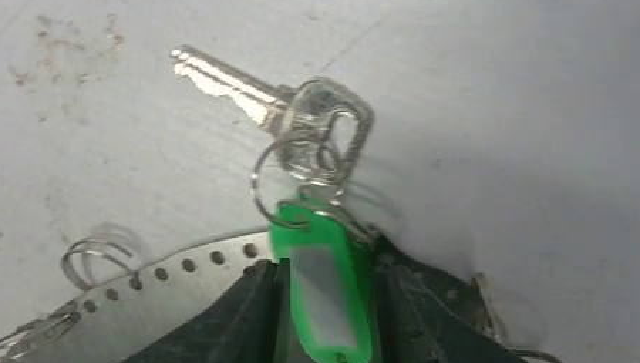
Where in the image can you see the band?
(171, 275)

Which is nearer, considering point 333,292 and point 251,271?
point 251,271

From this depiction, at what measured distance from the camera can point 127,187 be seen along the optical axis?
17.5 centimetres

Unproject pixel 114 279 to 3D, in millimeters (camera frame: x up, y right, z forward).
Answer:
(-29, -61, 186)

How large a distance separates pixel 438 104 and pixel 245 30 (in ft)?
0.164

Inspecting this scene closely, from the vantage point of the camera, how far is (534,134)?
0.458ft

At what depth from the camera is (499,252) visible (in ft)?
0.492

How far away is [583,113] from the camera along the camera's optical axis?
0.443 ft

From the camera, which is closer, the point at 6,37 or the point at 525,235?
the point at 525,235

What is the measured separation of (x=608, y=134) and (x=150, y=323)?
0.137m

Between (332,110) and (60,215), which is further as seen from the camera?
(60,215)

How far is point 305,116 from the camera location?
15.4 cm

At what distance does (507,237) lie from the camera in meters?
0.148

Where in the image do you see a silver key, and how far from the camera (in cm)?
(276,103), 15.5 cm

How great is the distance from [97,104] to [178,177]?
2.9 cm

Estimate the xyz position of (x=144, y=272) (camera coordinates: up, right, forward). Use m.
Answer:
(-0.027, -0.051, 0.182)

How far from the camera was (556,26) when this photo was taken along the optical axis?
0.132 meters

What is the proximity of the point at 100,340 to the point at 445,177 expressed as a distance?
121 millimetres

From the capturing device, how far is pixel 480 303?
15.5 cm
